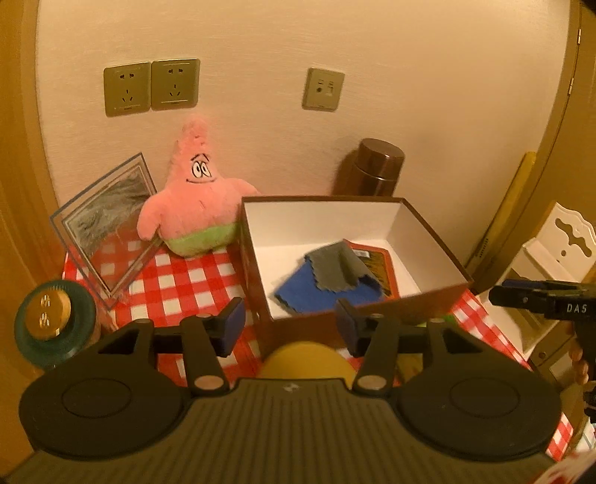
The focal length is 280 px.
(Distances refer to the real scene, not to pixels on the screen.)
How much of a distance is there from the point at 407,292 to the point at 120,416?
54.1cm

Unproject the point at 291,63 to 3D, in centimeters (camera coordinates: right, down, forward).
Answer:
(0.3, -33.1, 46.1)

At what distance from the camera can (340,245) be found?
0.526 m

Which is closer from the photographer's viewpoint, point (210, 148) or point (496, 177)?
point (210, 148)

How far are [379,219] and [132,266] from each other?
49.5cm

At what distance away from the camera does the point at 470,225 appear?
1.272 metres

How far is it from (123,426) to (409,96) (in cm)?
78.1

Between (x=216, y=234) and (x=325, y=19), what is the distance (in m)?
0.465

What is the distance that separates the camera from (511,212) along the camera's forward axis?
4.151 ft

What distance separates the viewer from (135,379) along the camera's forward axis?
2.18 inches

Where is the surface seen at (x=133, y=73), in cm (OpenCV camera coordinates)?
(-26.3, -27.2, 35.2)

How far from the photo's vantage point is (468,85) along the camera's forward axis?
0.664 meters

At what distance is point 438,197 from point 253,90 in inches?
31.97

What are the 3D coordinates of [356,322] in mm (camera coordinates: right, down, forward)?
(26, 34, 103)

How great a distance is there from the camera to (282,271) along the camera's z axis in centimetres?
50.8

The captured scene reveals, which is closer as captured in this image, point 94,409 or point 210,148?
point 94,409

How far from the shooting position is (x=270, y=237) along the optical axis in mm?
535

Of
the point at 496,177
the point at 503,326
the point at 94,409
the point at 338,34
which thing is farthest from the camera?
the point at 496,177

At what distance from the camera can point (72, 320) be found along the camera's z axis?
185mm

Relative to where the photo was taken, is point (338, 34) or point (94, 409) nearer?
point (94, 409)

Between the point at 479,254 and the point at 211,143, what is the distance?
1.746 metres

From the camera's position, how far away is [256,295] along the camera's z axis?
36.5 cm

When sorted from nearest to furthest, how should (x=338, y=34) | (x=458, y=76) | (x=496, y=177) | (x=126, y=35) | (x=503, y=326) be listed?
(x=126, y=35)
(x=338, y=34)
(x=458, y=76)
(x=503, y=326)
(x=496, y=177)
